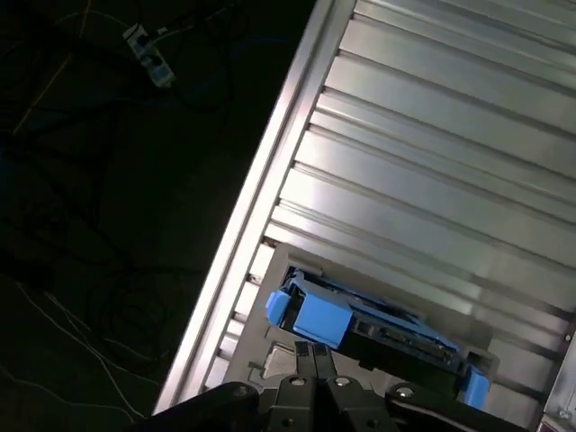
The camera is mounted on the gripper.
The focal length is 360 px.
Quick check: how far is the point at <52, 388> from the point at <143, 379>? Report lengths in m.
approx. 0.33 m
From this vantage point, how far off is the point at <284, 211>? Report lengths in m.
approx. 0.35 m
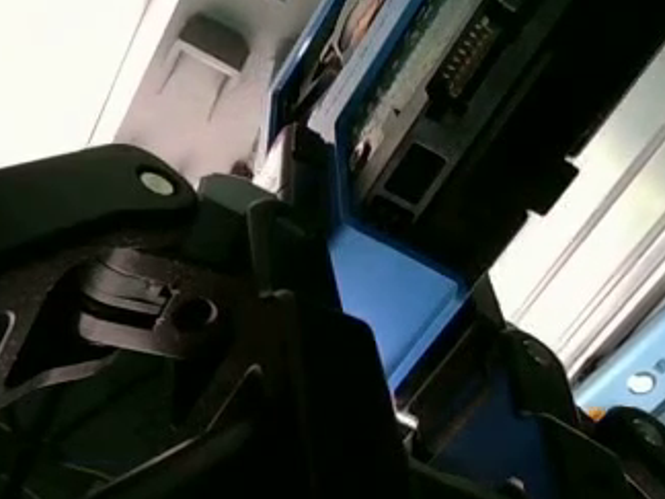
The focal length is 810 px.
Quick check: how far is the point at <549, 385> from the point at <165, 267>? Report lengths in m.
approx. 0.06 m
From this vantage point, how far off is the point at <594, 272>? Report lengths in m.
approx. 0.54 m
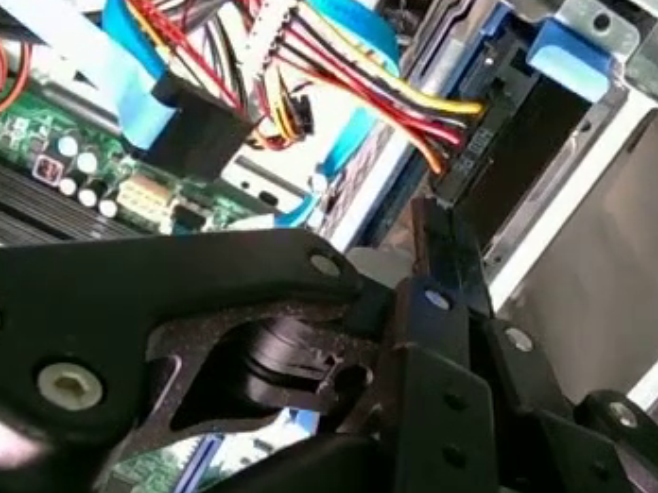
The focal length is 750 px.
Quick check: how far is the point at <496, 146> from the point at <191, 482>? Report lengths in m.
approx. 0.29 m
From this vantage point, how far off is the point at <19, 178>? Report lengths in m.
approx. 0.32 m
